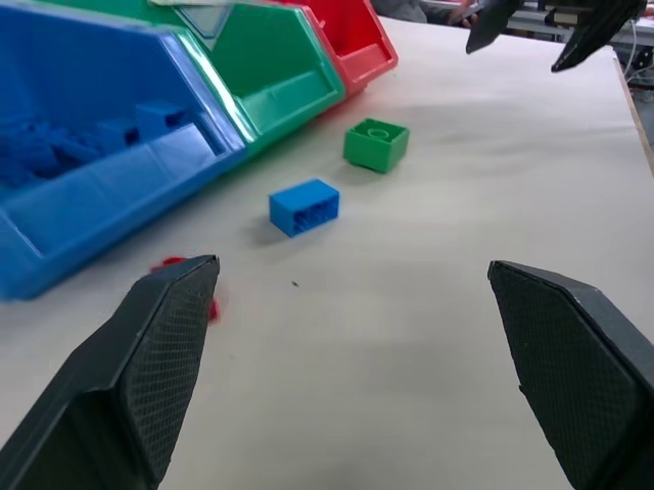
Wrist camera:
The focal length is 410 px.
Which one is deeper in the image, the surface at (136,475) or the surface at (168,168)?
=> The surface at (168,168)
Which one is deeper in the image, the surface at (507,177) or the surface at (514,299)?
=> The surface at (507,177)
Which one is deeper in the image, the surface at (346,176) or the surface at (79,286)?
=> The surface at (346,176)
The surface at (507,177) from the surface at (168,168), distance? Roughly is fine.
=> 0.20 m
quick q: the surface at (138,195) under 0.3 m from the cam?
=> Yes
How far off is the surface at (136,475) from the surface at (79,286)? Roughly is fine.
=> 0.12 m
